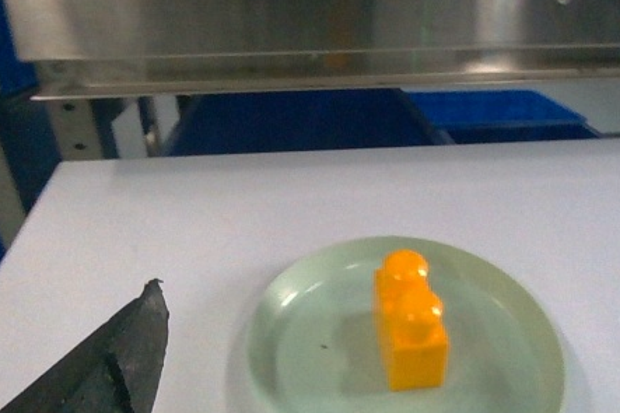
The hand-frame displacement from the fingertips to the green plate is thirteen millimetres to the left, one hundred eighty-four millimetres down and one hundred thirty-eight millimetres forward.
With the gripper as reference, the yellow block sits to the right.
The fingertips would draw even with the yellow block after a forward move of one hundred forty-one millimetres.
